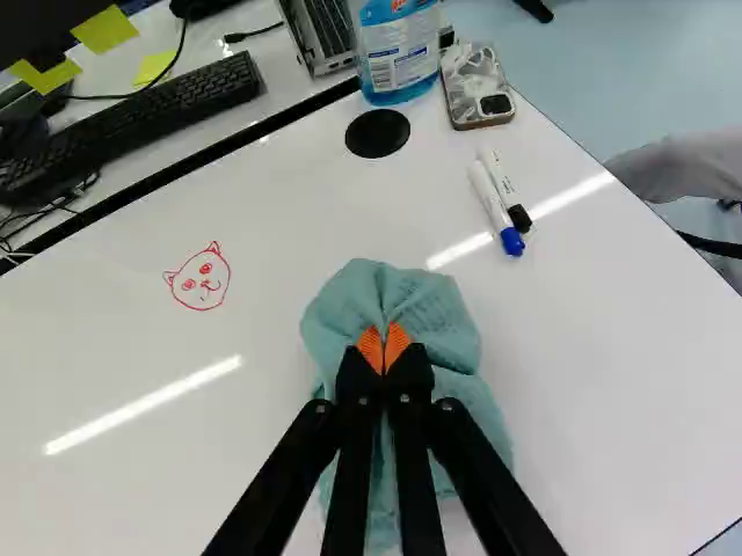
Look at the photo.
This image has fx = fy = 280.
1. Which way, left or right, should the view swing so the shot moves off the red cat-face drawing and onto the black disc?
Right
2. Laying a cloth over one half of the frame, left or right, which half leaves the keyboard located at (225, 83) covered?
Left
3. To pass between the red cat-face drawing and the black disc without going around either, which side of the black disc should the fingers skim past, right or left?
Left
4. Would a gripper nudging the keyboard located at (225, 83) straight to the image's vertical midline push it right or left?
Right
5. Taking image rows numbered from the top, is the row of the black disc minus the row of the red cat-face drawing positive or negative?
Negative
